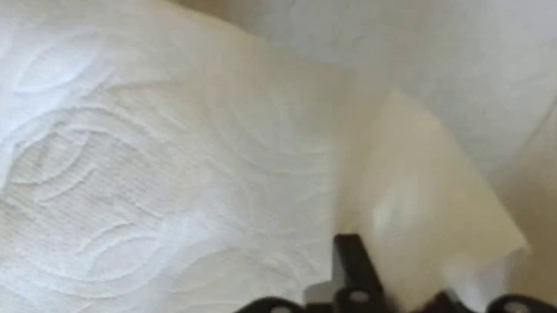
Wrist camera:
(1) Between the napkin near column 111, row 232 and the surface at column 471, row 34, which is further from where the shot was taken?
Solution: the surface at column 471, row 34
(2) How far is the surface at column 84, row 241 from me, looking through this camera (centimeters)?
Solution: 15.9cm
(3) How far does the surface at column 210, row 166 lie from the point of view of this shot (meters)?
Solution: 0.157m
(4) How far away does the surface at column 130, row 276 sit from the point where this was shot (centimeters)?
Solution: 16.3cm
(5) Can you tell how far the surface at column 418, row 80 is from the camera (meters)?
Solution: 0.194m
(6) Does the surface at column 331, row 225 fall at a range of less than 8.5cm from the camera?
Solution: no
